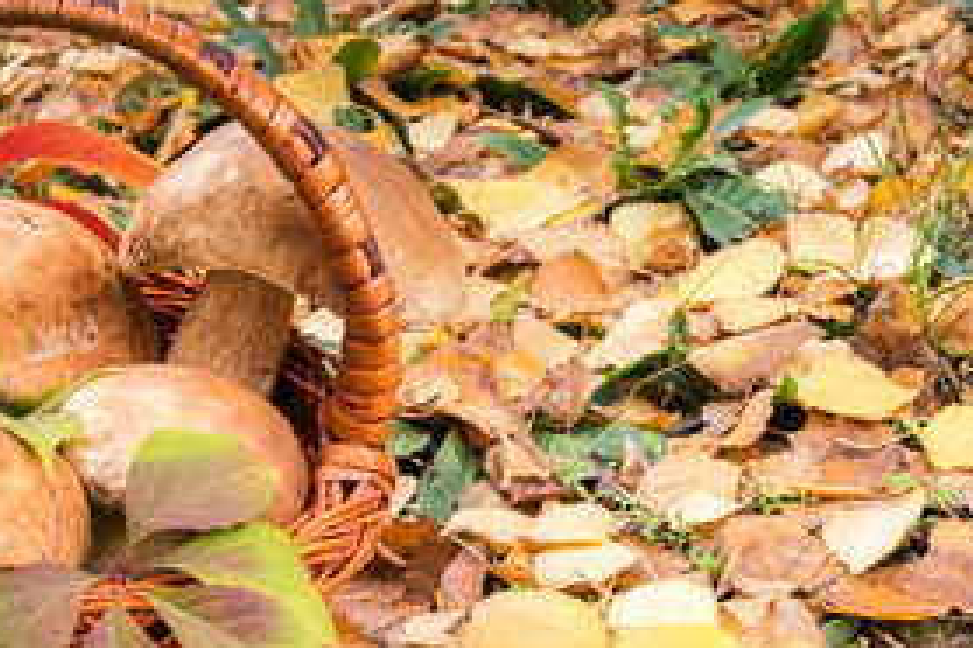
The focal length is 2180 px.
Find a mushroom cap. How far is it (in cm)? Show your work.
Location: (281, 232)
Edges: (141, 201), (460, 253)
Size in pixels = √((460 − 141)² + (253 − 201)²) = 323 px
Physical size ≈ 10.7 cm
Depth = focal length × physical size ÷ size in pixels = 2180 × 10.7 ÷ 323 = 72.2 cm
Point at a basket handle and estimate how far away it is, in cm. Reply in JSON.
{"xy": [239, 103], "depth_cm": 66.5}
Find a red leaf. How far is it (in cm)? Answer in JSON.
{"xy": [68, 152], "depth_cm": 80.2}
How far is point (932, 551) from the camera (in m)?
0.84
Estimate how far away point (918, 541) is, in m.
0.86
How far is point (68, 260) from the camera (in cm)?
73.9
